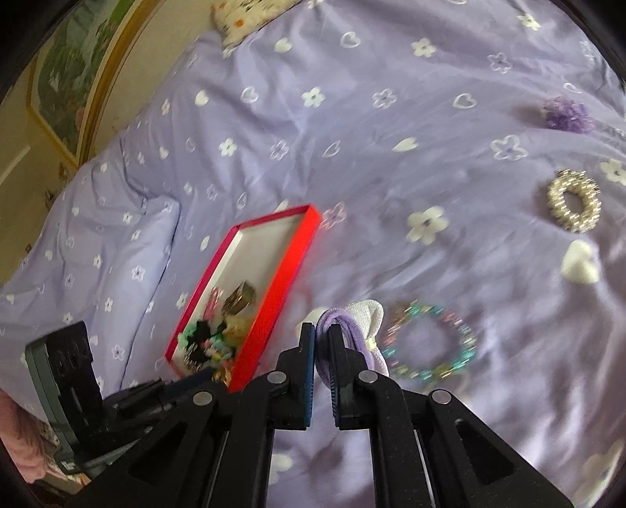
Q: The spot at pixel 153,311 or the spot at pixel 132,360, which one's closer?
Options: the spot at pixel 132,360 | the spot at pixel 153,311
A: the spot at pixel 132,360
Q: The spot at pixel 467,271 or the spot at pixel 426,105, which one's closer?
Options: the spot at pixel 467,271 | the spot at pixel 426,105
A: the spot at pixel 467,271
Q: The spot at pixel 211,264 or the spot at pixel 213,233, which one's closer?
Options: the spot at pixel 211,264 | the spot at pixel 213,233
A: the spot at pixel 211,264
